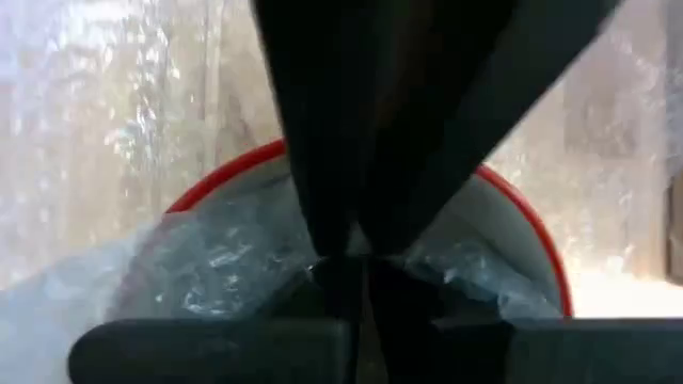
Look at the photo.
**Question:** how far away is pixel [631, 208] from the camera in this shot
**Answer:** It's roughly 17.5 cm from the lens.

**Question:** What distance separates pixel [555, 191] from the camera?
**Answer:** Maybe 16.7 cm.

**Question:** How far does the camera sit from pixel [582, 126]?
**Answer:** Estimated at 16.8 cm.

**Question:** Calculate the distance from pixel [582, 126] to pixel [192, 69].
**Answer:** My estimate is 18.1 cm.

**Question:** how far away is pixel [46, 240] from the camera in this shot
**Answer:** Looks like 12.9 cm.

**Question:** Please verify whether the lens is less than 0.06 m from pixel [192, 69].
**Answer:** No.

